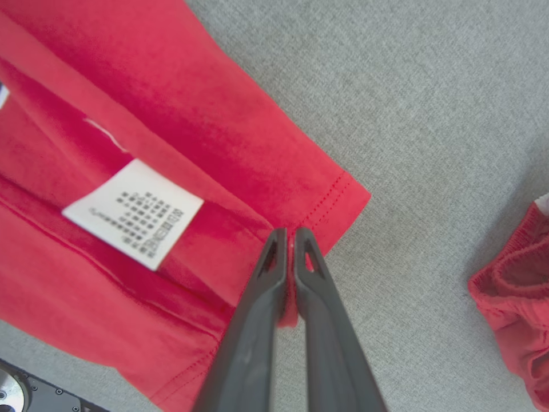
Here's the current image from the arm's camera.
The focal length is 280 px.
### Depth to the spot at column 408, row 357, please. No need to be exact.
about 17 centimetres

### Now find how far the spot at column 408, row 357 is from the red hem @ column 329, row 211. No need to be exact.
about 12 centimetres

### The red hem @ column 329, row 211 is how far from the camera? No need to be exact.
about 13 centimetres

### Distance of the spot at column 489, row 220 from the lens? No need to be exact.
about 16 centimetres

### Roughly how far is the spot at column 447, row 283 from the spot at column 282, row 133 in the actual scene? No need to be exact.
about 13 centimetres

### depth from camera for the spot at column 472, row 290
No need to be exact.
about 15 centimetres

### Where along the depth axis is the spot at column 136, row 109, counting from the camera? No need to be exact.
about 12 centimetres

